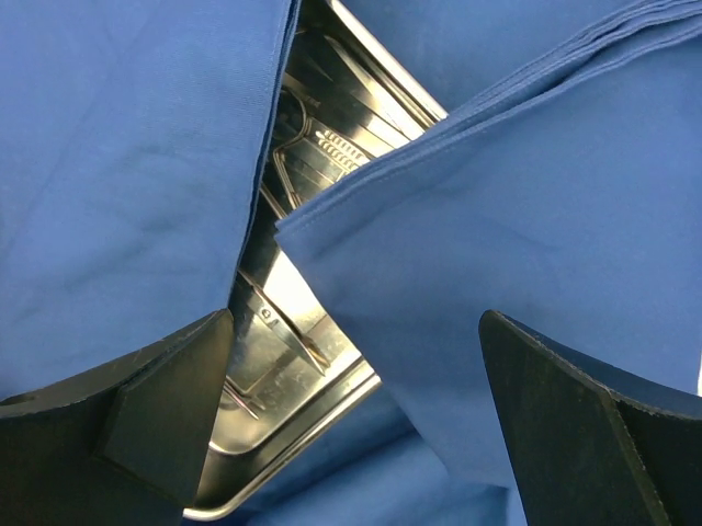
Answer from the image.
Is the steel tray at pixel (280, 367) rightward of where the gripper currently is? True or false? False
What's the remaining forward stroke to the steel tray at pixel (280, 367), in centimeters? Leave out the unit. 3.4
